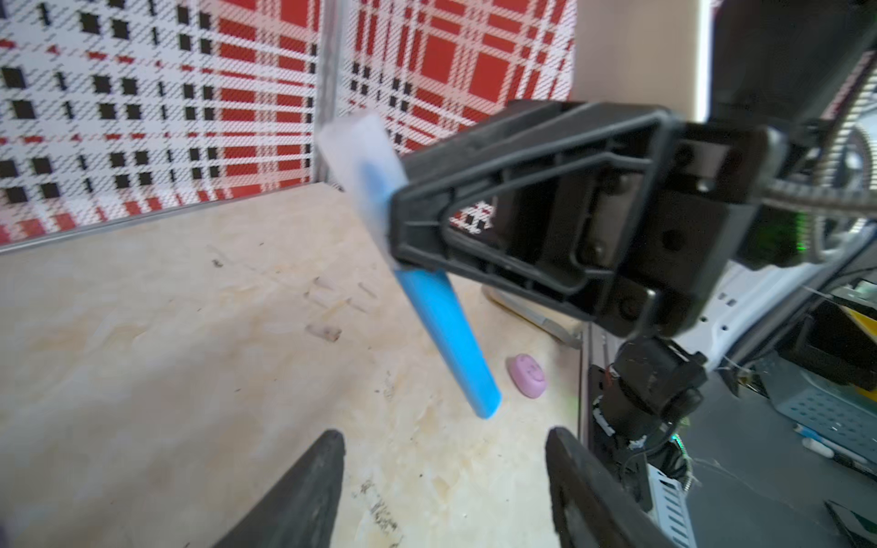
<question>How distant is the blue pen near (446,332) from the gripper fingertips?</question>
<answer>About 1.3 inches.</answer>
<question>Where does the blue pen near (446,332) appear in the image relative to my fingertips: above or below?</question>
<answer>Above.</answer>
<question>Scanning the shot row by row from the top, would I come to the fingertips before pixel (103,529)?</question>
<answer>Yes.</answer>
